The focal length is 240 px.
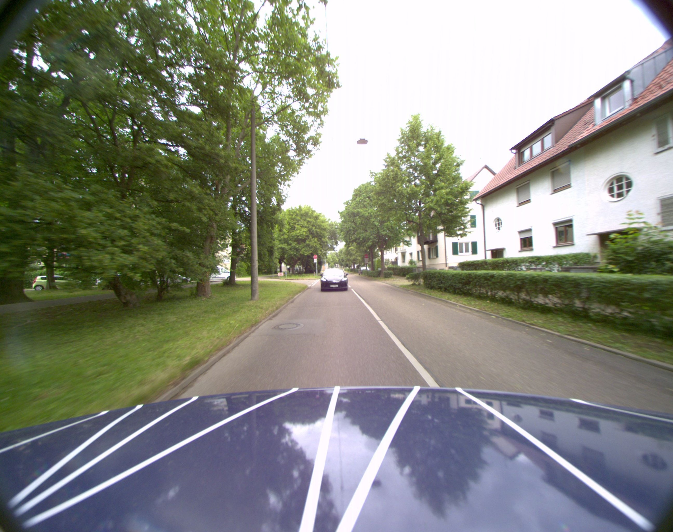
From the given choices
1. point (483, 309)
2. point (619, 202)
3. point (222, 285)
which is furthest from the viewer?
point (222, 285)

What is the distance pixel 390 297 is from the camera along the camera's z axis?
42.4ft

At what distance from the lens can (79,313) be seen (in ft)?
31.8

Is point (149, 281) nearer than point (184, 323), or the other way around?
point (184, 323)

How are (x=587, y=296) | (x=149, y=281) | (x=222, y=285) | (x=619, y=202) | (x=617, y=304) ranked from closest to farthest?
(x=617, y=304) → (x=587, y=296) → (x=619, y=202) → (x=149, y=281) → (x=222, y=285)

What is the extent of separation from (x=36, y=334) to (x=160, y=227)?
4.54 meters

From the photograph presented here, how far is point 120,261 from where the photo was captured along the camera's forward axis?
18.0ft

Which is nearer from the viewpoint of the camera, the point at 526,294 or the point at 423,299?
the point at 526,294

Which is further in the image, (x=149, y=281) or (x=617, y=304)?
(x=149, y=281)

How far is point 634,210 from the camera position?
9183mm

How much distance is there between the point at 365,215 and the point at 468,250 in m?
14.5

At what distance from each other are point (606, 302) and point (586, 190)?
988cm

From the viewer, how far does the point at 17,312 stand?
9.40m

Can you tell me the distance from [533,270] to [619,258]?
3592mm

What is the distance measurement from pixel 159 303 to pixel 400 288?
14260 millimetres

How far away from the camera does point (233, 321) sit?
7.19 meters

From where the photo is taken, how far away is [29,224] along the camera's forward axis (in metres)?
4.30

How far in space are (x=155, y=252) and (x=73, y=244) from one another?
53.3 inches

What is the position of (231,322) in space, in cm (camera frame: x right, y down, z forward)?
(-318, 161, 708)

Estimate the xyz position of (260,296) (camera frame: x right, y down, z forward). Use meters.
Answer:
(-4.34, 1.56, 13.23)

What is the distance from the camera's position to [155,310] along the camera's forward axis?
995 cm

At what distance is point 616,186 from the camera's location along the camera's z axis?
9920mm

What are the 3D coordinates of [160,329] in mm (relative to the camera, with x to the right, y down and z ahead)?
(-4995, 1702, 6656)
